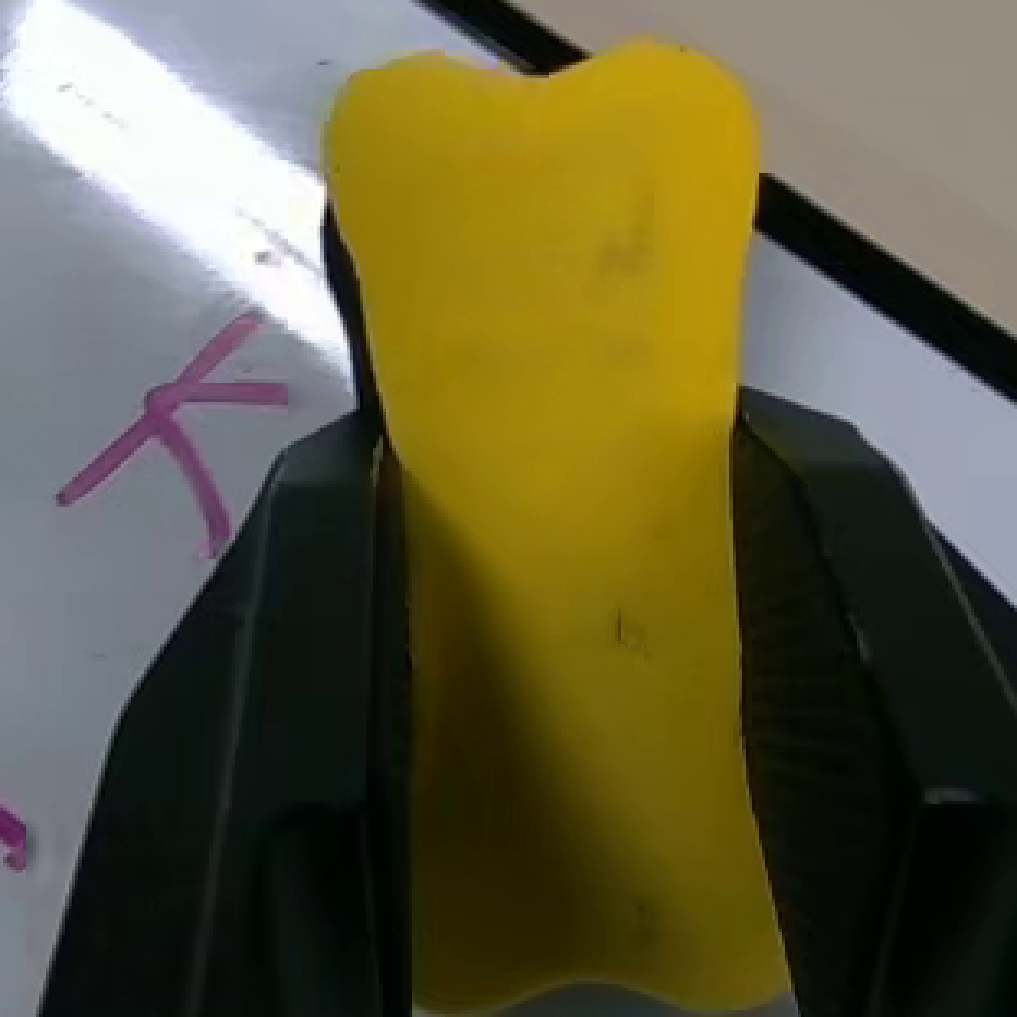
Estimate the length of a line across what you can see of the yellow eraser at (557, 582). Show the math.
Actual size ~ 6.5 cm
Opposite edges: (538, 80), (573, 982)
Size in the image = sqrt((573 - 538)**2 + (982 - 80)**2) = 903 px
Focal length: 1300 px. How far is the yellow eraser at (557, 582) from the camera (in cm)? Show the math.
Depth = focal length * actual size / size in the image = 1300 * 6.5 / 903 = 9.4 cm
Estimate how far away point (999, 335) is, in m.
0.122
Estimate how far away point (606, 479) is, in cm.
9.1
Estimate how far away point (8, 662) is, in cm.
12.5
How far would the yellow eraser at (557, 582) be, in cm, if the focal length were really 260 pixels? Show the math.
Depth = focal length * actual size / size in the image = 260 * 6.5 / 903 = 1.9 cm
